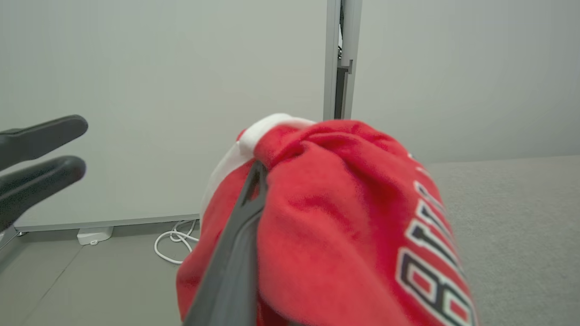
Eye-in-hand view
The camera's distance to the spot at pixel (505, 287) comes out to 9 inches.
The estimated distance from the spot at pixel (399, 7) to the spot at pixel (172, 125) is 24 inches.
Between the spot at pixel (26, 85) and the spot at pixel (531, 178), the one that comes first in depth is the spot at pixel (531, 178).
Seen from the camera, the spot at pixel (172, 125) lies at a depth of 26 inches.
The Euclidean distance from the spot at pixel (531, 178) to the spot at pixel (505, 287) measures 10 inches.
The spot at pixel (101, 314) has a depth from the camera of 23 inches.
The spot at pixel (399, 7) is at a depth of 23 inches.
In the real scene, the spot at pixel (26, 85) and the spot at pixel (101, 314) are separated by 22 inches, point to point.
